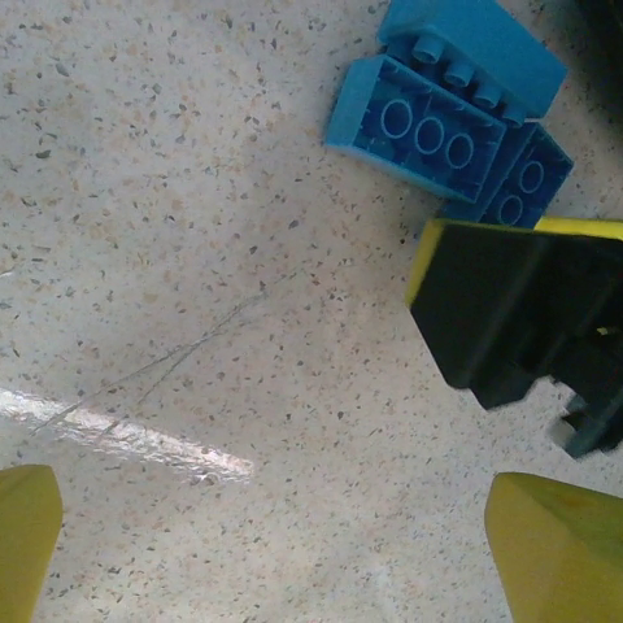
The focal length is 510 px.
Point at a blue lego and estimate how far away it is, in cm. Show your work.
Position in the image: (399, 122)
Opposite edges: (394, 174), (434, 86)
Span in the image = √((434 - 394)² + (174 - 86)²) = 97 px
Real span ≈ 3.3 cm
Depth = focal length · real span / span in the image = 510 · 3.3 / 97 = 17.4 cm
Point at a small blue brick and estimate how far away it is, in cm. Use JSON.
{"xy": [531, 168], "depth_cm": 21.1}
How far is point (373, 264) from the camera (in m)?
0.219
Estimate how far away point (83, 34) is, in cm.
15.1
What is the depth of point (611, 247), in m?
0.140
